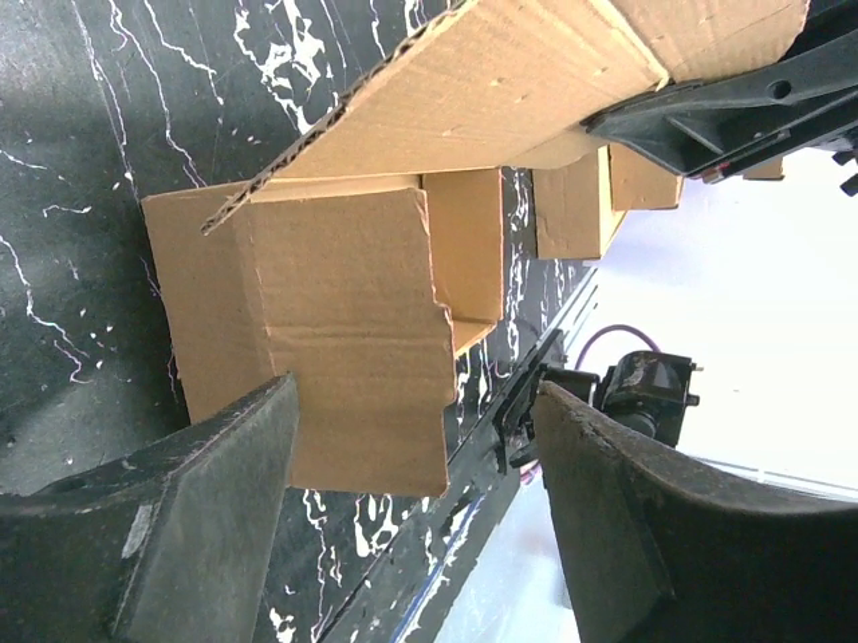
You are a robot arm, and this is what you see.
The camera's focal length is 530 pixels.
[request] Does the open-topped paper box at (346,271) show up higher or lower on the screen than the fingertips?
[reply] higher
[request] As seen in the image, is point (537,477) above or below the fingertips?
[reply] below
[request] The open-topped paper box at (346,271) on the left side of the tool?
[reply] yes
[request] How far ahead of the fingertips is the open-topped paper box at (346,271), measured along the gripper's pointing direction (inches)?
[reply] approx. 0.4 in
